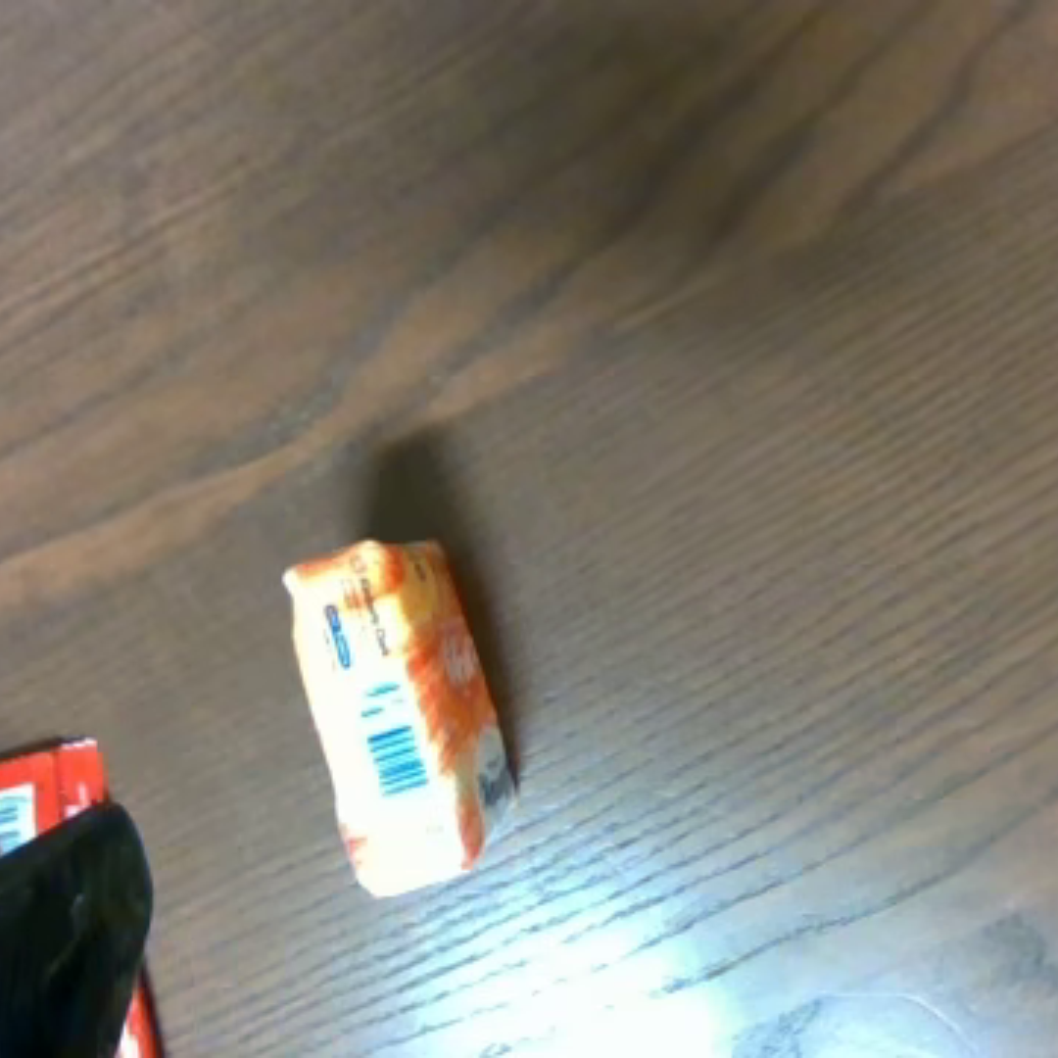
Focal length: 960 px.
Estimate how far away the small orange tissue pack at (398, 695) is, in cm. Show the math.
Real size ≈ 7.4 cm
Edges: (361, 544), (444, 877)
Apparent size = sqrt((444 - 361)^2 + (877 - 544)^2) = 343 px
Depth = focal length * real size / apparent size = 960 * 7.4 / 343 = 20.7 cm
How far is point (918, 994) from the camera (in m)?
0.246
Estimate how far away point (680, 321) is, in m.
0.255
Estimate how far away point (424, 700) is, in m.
0.207
